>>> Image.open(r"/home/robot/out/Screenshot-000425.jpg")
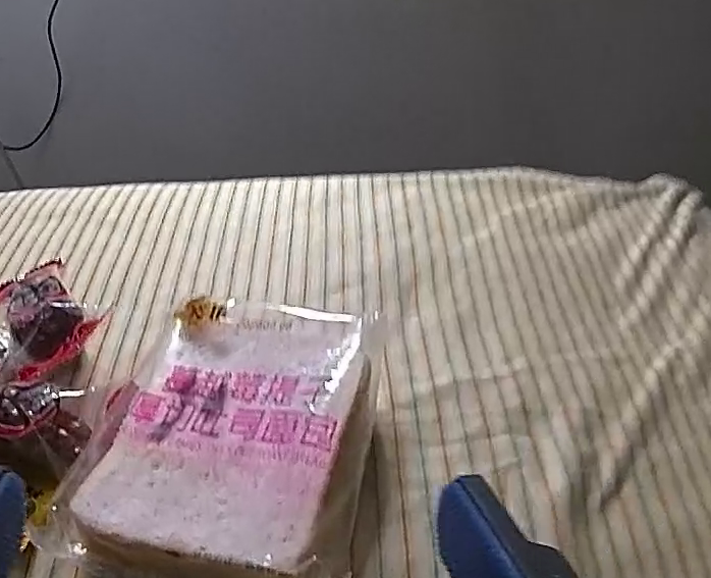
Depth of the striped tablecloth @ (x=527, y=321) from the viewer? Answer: 29.7 centimetres
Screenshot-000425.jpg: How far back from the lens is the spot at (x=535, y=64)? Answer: 68.3 centimetres
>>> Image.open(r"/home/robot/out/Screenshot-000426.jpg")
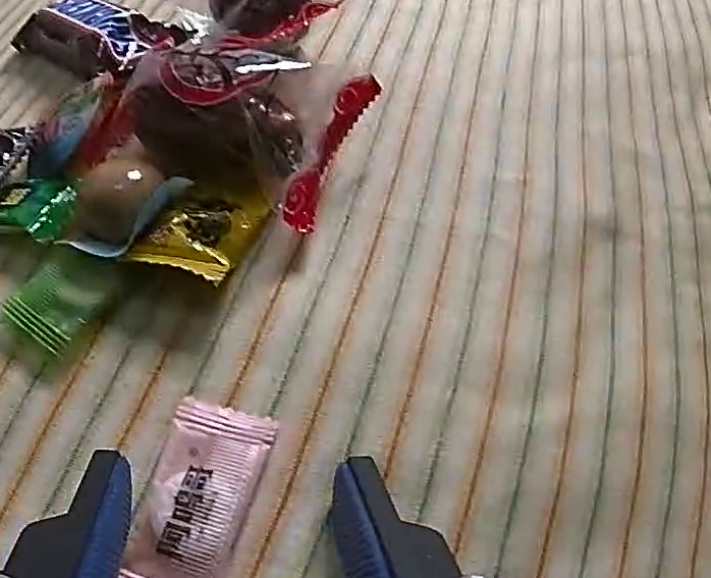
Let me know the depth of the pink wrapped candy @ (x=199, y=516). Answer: 11.7 centimetres
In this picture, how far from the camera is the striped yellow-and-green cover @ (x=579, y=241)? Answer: 16.7 centimetres
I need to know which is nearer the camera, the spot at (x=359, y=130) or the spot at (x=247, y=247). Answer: the spot at (x=247, y=247)
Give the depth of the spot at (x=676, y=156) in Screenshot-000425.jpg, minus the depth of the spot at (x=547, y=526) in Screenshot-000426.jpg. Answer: 64.3 centimetres
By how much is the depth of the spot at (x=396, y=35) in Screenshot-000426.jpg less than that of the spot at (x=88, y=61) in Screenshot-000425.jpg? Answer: 41.8 centimetres
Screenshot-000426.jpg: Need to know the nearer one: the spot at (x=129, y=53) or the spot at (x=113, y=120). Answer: the spot at (x=113, y=120)
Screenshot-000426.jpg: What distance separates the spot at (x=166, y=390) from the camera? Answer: 13.7 centimetres
